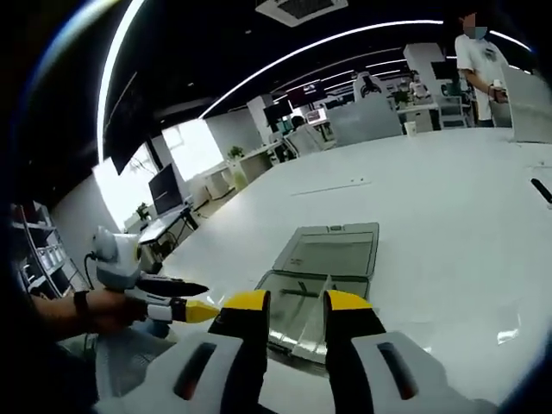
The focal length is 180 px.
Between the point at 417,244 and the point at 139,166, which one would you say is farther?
the point at 139,166

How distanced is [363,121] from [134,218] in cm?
306.3

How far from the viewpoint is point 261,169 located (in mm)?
4554

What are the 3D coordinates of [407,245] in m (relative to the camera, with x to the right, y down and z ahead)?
(0.202, 0.059, 0.265)

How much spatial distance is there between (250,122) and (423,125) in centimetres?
578.3

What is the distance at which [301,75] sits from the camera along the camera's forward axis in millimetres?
4465

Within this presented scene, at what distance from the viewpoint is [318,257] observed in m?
0.307

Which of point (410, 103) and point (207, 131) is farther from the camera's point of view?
point (207, 131)

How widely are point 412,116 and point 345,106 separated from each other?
1744 millimetres

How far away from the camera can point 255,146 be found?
6.151 meters

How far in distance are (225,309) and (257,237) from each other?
0.438m

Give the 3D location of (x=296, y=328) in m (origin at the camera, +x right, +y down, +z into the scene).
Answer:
(0.008, 0.169, 0.224)

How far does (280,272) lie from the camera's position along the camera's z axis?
0.940 ft

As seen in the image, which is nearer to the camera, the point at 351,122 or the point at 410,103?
the point at 351,122

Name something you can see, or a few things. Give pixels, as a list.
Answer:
- person [476, 52]
- thin clear divider [316, 317]

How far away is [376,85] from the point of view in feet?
5.979

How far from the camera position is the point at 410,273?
21.7 cm

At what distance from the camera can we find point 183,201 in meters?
0.810
